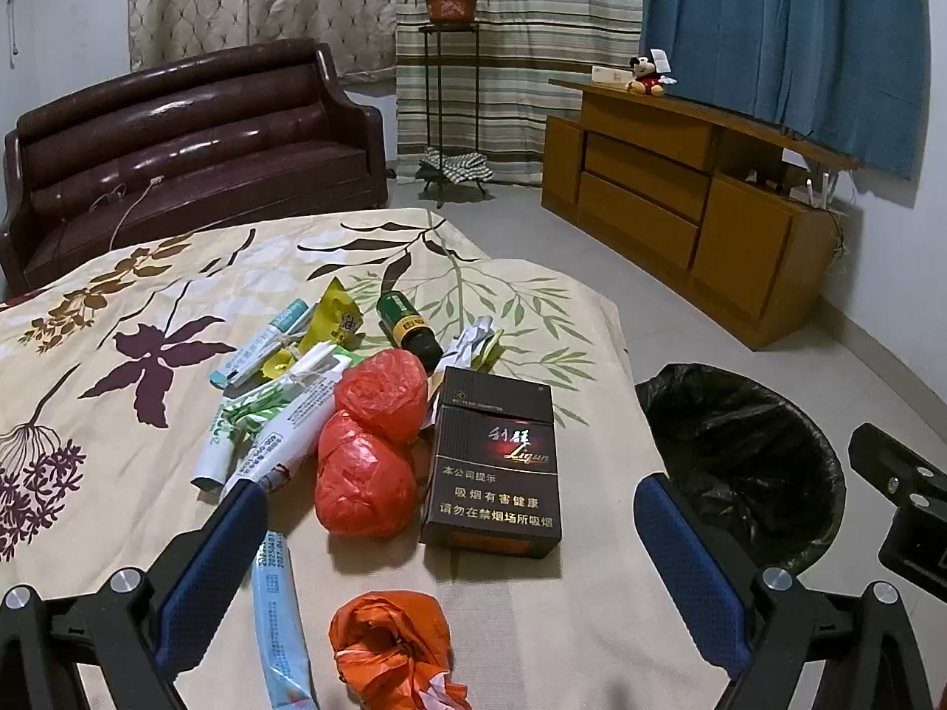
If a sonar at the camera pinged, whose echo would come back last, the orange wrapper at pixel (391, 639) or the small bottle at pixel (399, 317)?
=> the small bottle
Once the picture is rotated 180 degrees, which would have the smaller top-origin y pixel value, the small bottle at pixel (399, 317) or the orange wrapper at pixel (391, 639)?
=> the orange wrapper
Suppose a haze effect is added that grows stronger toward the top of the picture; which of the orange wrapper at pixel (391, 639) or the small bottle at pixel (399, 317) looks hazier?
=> the small bottle
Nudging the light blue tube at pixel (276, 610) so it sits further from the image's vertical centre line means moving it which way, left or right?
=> left
